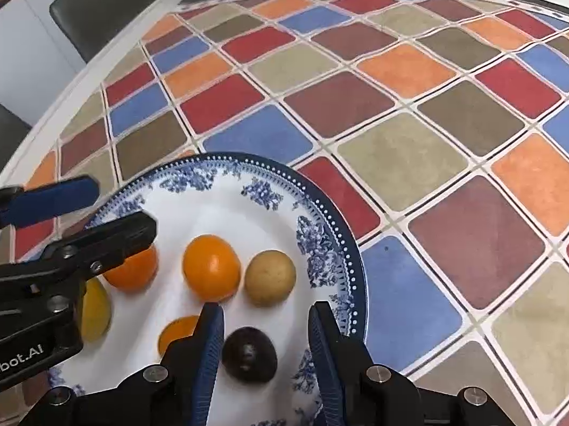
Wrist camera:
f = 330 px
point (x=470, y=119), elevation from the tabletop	0 cm.
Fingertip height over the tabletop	5 cm.
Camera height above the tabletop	17 cm.
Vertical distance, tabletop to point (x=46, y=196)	9 cm.
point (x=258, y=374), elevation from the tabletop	2 cm.
